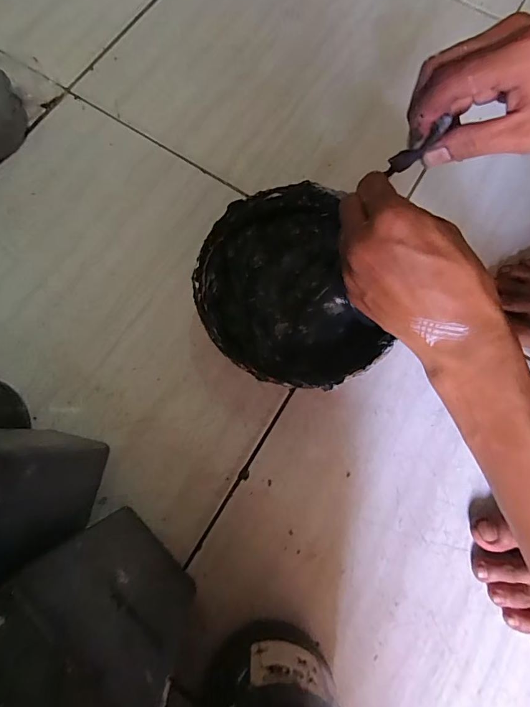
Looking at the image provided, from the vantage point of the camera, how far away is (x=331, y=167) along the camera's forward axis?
17.74 inches

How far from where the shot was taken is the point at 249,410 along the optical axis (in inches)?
15.77

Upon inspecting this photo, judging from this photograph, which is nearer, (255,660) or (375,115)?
(255,660)

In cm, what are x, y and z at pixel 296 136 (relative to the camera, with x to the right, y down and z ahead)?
(3.7, -25.6, 45.8)

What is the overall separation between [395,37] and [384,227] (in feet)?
1.337

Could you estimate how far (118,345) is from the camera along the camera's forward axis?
0.406 m

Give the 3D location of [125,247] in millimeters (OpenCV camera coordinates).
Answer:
(-146, -114, 422)

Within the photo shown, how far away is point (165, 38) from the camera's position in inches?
18.46

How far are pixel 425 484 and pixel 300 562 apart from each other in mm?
131

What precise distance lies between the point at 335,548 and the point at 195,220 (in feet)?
1.118

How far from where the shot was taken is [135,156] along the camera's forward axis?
1.447ft

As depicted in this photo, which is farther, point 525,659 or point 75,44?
point 75,44

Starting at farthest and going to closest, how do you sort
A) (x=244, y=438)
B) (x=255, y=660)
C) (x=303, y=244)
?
(x=244, y=438) → (x=303, y=244) → (x=255, y=660)

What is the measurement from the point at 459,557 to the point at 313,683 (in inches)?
6.85

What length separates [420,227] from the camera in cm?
23.1

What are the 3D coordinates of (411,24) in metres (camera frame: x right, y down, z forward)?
(0.180, -0.408, 0.469)

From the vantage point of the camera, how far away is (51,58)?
45.9 centimetres

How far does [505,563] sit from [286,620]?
0.189m

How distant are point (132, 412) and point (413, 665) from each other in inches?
12.39

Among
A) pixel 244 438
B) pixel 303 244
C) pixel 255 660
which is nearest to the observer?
pixel 255 660

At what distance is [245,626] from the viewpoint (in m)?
0.374

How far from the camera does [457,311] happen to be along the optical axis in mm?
236

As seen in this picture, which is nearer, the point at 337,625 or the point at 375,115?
the point at 337,625
